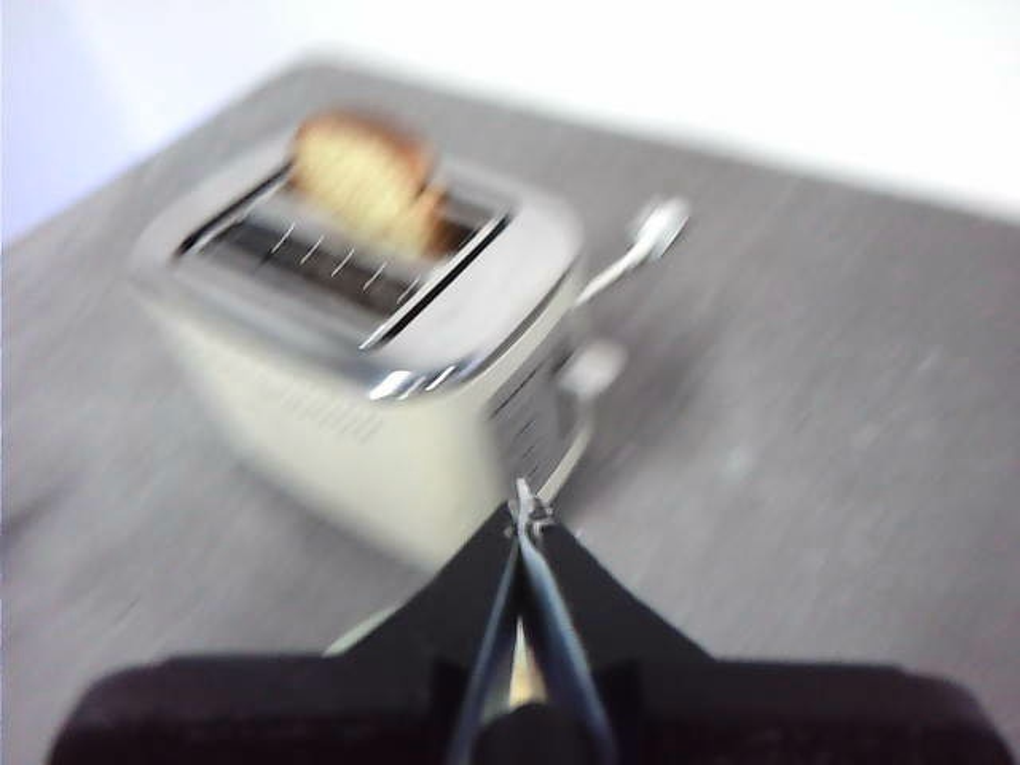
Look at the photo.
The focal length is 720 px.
Estimate the bread near [359, 168]'s real width, not how big it looks in the image. Report lengths in centimeters. Digits only. -> 6.6
Checking: how far is the toaster near [394, 386] from my camera right now? Report lengths in centimeters. Digits only. -> 32.7
what depth is the bread near [359, 168] at
Report lengths in centimeters. Digits only. -> 39.7
